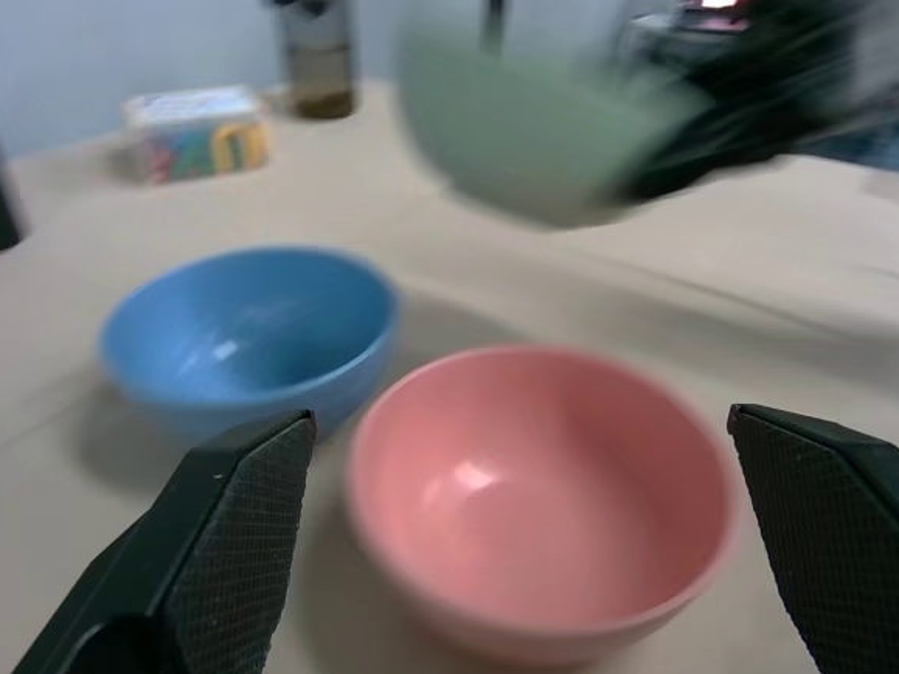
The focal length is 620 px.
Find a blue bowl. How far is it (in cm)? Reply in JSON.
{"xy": [241, 337], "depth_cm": 34.0}
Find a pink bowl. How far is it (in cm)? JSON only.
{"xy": [541, 497], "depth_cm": 25.9}
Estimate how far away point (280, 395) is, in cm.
24.5
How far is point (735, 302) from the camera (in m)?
0.40
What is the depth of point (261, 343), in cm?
34.0
